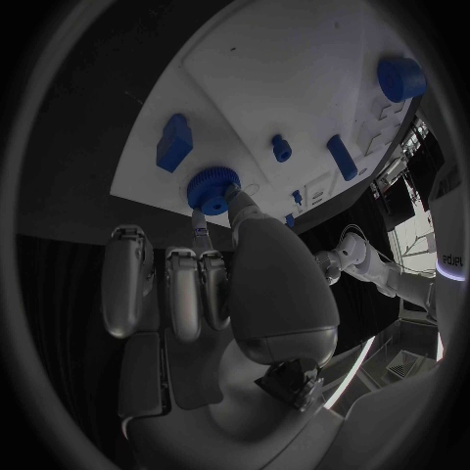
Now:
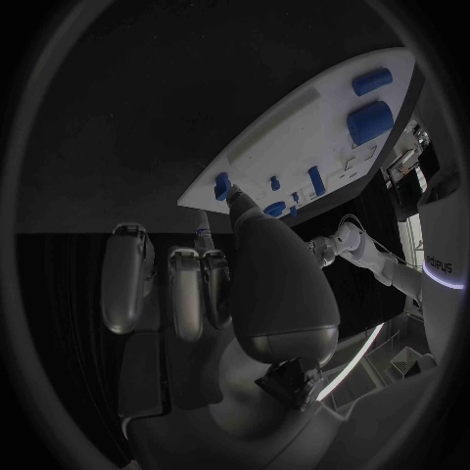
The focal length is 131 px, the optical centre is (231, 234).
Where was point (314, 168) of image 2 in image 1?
[337, 138]
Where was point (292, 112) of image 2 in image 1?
out of view
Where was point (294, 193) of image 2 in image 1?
[295, 192]
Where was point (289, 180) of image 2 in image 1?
[299, 157]
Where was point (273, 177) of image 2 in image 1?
[279, 136]
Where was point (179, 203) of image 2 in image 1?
[115, 192]
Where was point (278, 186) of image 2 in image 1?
[287, 152]
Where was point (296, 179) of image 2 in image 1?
[310, 155]
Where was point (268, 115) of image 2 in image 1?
out of view
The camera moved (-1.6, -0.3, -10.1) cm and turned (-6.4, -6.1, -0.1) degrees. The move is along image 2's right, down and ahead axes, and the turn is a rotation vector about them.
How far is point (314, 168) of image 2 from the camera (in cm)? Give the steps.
In image 1: (337, 138)
Lens distortion: too large to triangulate
Depth by eye ≈ 17.2 cm
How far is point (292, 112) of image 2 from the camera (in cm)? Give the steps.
In image 1: out of view, so can't triangulate
Depth by eye ≈ 9.0 cm
